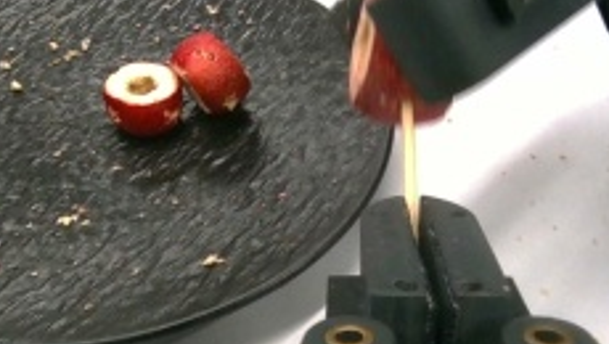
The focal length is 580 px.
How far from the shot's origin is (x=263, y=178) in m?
0.210

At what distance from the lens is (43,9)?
10.82 inches

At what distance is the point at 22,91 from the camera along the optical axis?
0.245 m

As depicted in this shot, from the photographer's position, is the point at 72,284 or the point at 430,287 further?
the point at 72,284

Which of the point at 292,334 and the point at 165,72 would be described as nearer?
the point at 292,334

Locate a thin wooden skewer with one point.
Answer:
[406, 149]

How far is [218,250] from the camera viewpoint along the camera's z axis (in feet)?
0.606

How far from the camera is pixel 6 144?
0.224 m

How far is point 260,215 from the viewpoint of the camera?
19.5cm

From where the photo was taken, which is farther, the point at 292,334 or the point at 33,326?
the point at 292,334

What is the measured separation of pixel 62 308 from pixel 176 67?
9.9 cm

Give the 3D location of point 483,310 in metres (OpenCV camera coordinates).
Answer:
(0.024, 0.018, 0.073)

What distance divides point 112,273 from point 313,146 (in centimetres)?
8.4

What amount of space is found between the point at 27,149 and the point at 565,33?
265mm

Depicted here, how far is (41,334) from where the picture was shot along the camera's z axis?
15.7 centimetres

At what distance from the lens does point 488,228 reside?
0.212 meters

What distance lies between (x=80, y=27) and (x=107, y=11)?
0.58 inches

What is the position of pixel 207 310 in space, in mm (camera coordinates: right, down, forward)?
(-27, 39, 162)
